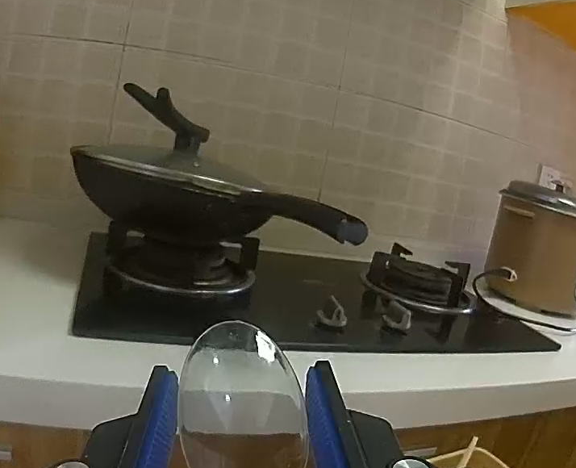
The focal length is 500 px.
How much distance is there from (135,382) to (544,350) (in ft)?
2.015

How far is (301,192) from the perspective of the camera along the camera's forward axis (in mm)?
1048

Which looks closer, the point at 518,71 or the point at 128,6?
the point at 128,6

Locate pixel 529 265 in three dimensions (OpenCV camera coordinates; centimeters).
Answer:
(50.0, 6.0, 93.8)

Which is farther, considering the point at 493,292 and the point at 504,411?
the point at 493,292

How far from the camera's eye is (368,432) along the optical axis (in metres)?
0.091

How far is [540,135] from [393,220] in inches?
20.82

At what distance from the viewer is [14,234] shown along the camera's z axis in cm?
74.8

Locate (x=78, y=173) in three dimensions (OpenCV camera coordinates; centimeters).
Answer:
(-26.8, -8.0, 59.8)

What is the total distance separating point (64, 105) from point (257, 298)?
53.2 cm

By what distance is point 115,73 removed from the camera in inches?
34.12

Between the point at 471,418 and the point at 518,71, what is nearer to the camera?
the point at 471,418

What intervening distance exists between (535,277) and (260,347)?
0.958m

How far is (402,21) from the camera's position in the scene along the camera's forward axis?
1030 mm

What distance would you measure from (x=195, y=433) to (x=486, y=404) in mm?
527

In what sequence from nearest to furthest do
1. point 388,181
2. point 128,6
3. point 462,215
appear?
point 128,6 → point 388,181 → point 462,215

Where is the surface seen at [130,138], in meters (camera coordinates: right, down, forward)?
(-0.299, -0.185, 0.905)

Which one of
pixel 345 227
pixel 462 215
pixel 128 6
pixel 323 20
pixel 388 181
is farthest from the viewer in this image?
pixel 462 215

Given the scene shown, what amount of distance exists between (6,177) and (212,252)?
0.467 meters

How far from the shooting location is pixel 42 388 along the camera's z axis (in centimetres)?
36.7

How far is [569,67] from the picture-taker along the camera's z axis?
1226mm

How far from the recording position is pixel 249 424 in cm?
11.7

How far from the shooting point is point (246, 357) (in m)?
0.125
